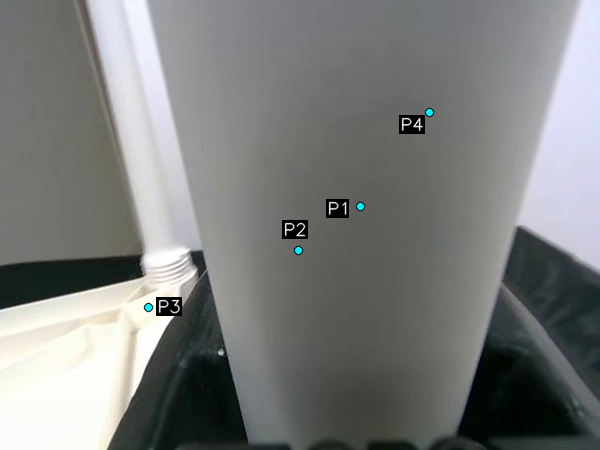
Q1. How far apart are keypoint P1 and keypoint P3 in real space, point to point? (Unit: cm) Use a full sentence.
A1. distance from keypoint P1 to keypoint P3 is roughly 38.1 cm

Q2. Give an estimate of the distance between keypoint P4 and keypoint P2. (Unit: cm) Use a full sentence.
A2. The segment joining keypoint P4 and keypoint P2 has a length of 2.5 cm.

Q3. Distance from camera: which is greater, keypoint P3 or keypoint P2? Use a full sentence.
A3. Of the pair keypoint P3 and keypoint P2, the one farther out is keypoint P3.

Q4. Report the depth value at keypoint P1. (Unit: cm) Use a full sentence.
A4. From the viewpoint of this photo, keypoint P1 is 5.1 cm away.

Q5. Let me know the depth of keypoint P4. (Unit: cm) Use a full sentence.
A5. Relative to the camera, keypoint P4 sits at a depth of 4.6 cm.

